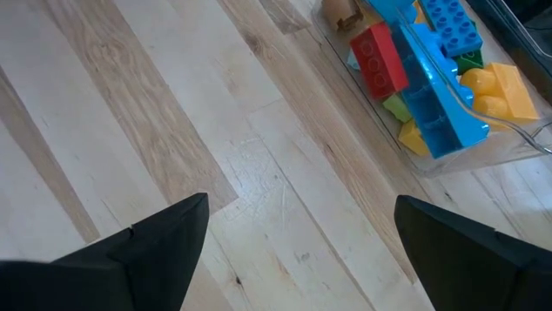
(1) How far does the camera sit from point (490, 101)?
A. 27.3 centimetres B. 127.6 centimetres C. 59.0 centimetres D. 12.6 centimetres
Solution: A
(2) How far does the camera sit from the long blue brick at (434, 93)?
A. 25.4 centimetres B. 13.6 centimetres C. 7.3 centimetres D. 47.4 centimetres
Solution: A
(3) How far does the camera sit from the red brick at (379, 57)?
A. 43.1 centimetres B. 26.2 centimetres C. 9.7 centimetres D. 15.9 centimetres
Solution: B
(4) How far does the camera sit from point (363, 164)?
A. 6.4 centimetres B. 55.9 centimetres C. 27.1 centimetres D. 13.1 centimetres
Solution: C
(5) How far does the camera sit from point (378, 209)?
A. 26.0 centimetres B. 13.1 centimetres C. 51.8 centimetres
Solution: A
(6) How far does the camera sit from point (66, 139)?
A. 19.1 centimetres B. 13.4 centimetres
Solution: A
